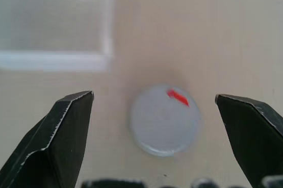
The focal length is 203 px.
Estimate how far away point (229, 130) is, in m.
0.09
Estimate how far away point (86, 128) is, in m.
0.09
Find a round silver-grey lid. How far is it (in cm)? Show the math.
Pixel: (164, 120)
Endpoints: (130, 113), (197, 128)
Apparent size = √((197 − 130)² + (128 − 113)²) = 69 px
True size ≈ 4.9 cm
Depth = focal length × true size ÷ apparent size = 203 × 4.9 ÷ 69 = 14.4 cm
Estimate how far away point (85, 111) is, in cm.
8.9
